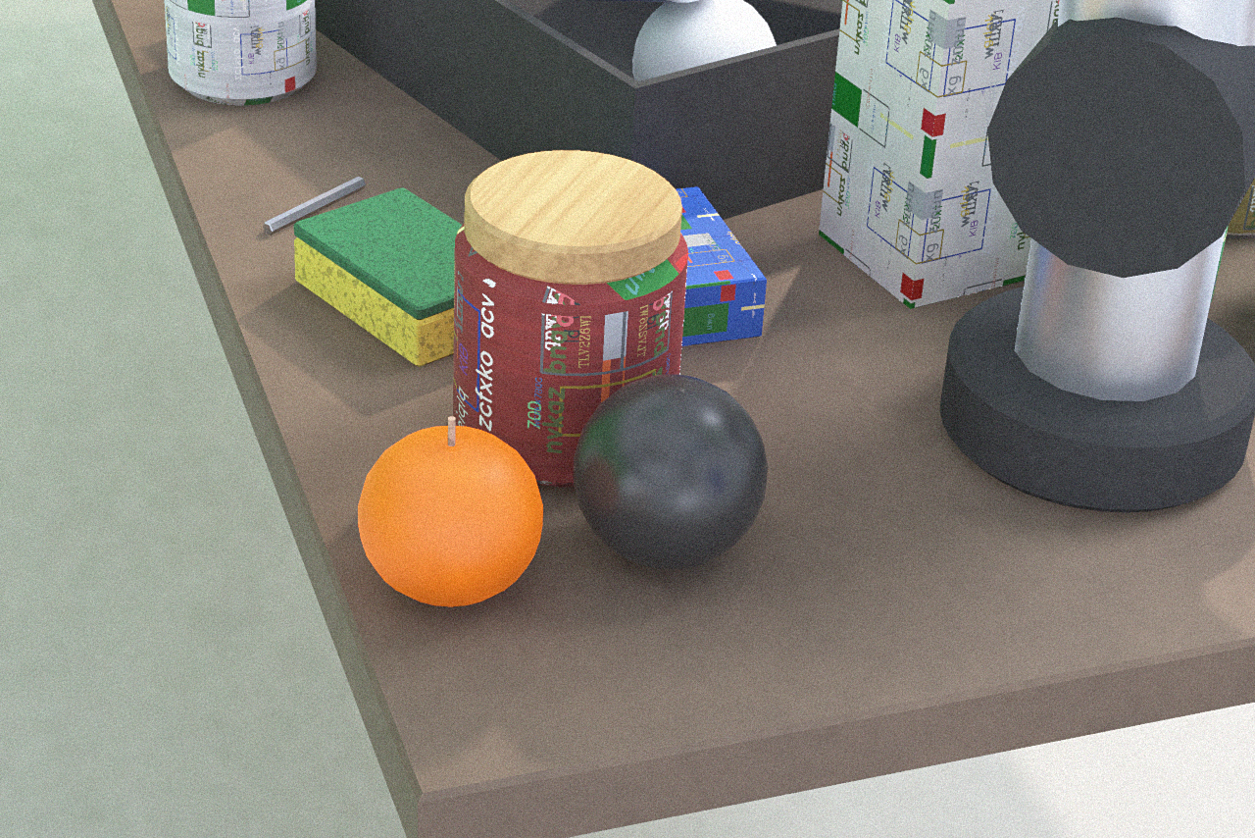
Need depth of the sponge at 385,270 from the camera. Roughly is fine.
~937 millimetres
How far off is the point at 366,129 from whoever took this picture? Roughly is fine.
~1105 millimetres
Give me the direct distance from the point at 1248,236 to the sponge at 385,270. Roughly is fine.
~387 millimetres
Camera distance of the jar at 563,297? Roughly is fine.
~818 millimetres
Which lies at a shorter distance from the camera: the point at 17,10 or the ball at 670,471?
the ball at 670,471
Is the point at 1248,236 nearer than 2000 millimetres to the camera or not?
yep
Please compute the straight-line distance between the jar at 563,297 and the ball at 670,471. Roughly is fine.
~77 millimetres
